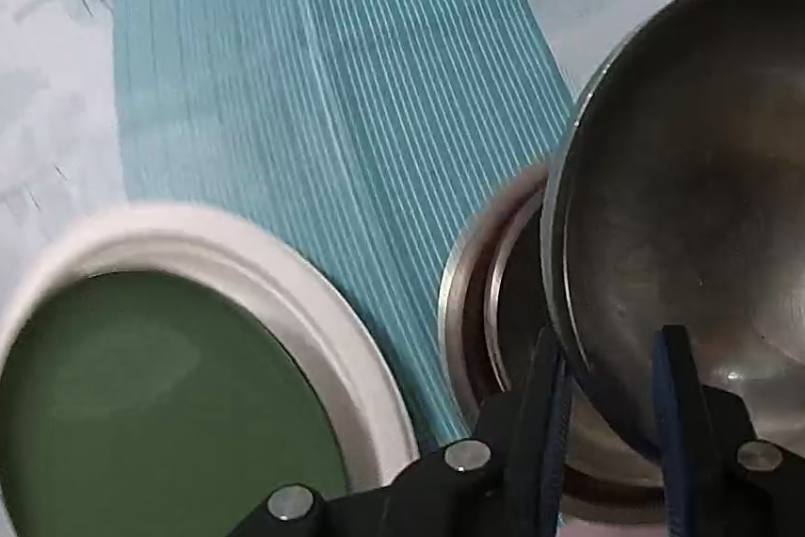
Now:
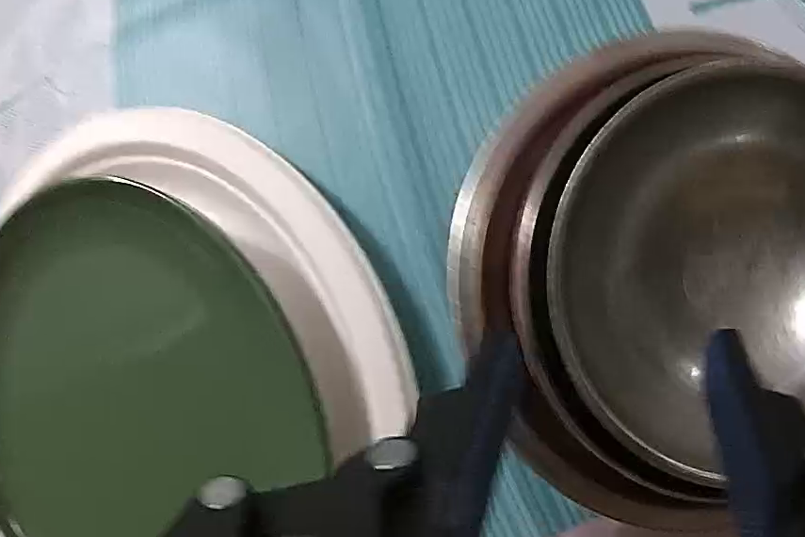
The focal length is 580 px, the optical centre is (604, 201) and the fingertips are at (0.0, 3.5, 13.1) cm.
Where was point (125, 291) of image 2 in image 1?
[160, 361]
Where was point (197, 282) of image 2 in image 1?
[224, 353]
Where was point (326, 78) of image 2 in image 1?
[318, 177]
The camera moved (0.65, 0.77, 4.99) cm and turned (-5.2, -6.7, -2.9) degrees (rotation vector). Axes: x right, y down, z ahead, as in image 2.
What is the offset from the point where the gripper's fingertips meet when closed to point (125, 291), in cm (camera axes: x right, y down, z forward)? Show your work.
In image 1: (160, 361)
Lens distortion: too large to triangulate
Estimated depth ≈ 14.3 cm
Right of the camera ≈ -16.0 cm
Down from the camera ≈ 3.0 cm
Offset = (right, down, depth) − fingertips = (-16.0, 3.0, 14.3) − (0.0, 3.5, 13.1) = (-16.0, -0.5, 1.2) cm
Would closing now pinch that exact spot? no
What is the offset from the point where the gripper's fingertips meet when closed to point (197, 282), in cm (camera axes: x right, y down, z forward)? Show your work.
In image 1: (224, 353)
Lens distortion: large, but it has little effect on this depth
With the camera's turn undone = (224, 353) rotated by (5.2, 6.7, 2.9) degrees = (315, 274)
Parallax in x = 315 − 197 = 118 px
Pixels from centre = 315 − 604 = -289 px
Depth = (focal length × move right − pixels from centre × move ahead) ÷ parallax = (580 × 0.65 − (-289) × 4.99) ÷ 118 = (377 − (-1442.11)) ÷ 118 = 1819.11 ÷ 118 = 15.4 cm
Right of the camera ≈ -13.3 cm
Down from the camera ≈ 2.6 cm
Offset = (right, down, depth) − fingertips = (-13.3, 2.6, 15.4) − (0.0, 3.5, 13.1) = (-13.3, -0.9, 2.3) cm
Would closing now pinch that exact spot? no
